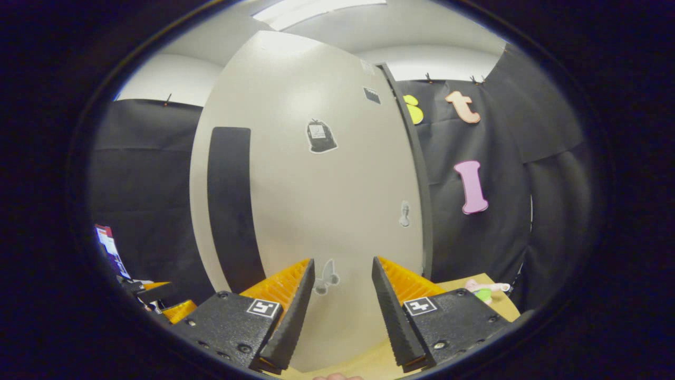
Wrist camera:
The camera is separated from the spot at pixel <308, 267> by 0.122 meters.
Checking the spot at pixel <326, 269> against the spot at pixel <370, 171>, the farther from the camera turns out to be the spot at pixel <370, 171>.
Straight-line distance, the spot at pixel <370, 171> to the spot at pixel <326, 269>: 0.166 meters.
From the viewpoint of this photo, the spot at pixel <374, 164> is 0.256 meters away.
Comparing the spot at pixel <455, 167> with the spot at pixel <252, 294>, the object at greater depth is the spot at pixel <455, 167>.
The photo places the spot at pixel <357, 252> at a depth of 0.211 meters.
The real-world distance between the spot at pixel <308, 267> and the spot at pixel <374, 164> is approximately 0.195 meters.
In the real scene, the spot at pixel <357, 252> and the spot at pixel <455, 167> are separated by 0.879 meters, point to point.
